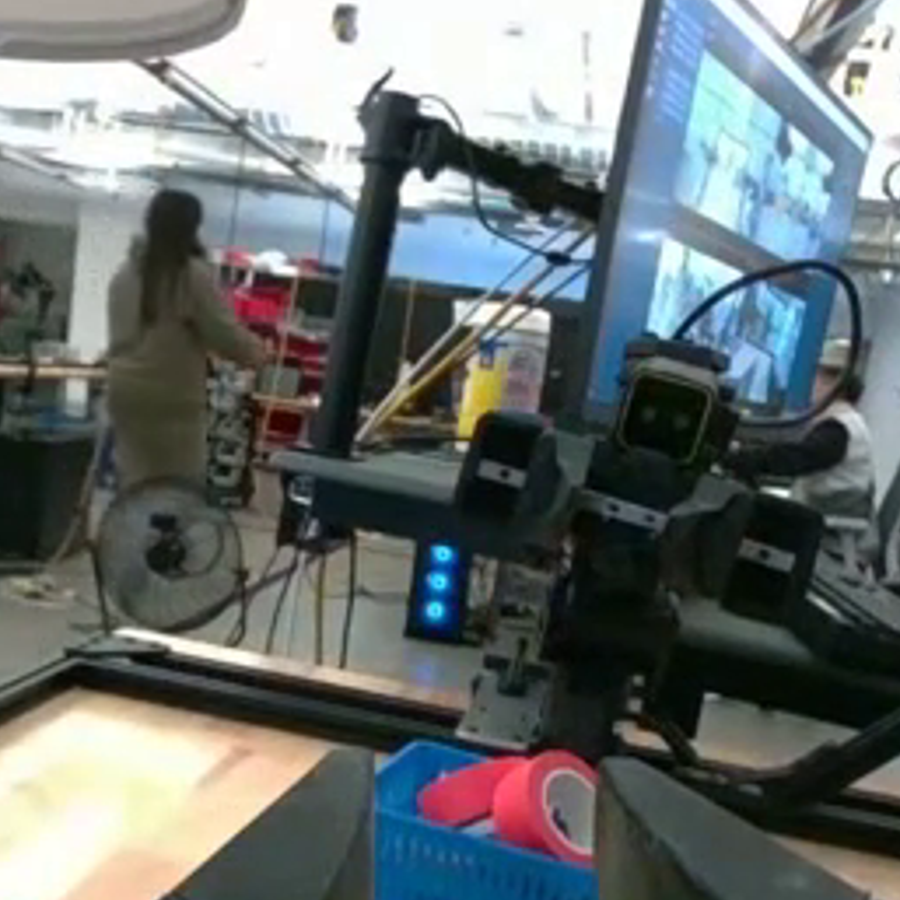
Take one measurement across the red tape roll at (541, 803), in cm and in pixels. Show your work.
Actual size ≈ 4.5 cm
Edge pixels: (544, 754), (544, 852)
Size in the image = 852 - 754 = 98 px
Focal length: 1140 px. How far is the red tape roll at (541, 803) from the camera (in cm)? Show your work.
Distance from the camera = focal length · actual size / size in the image = 1140 · 4.5 / 98 = 52.3 cm
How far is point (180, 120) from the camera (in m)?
4.044
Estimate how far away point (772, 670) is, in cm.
83.9
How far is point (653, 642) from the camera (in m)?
0.611
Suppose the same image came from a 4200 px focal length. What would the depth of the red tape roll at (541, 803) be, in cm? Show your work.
Distance from the camera = focal length · actual size / size in the image = 4200 · 4.5 / 98 = 192.9 cm
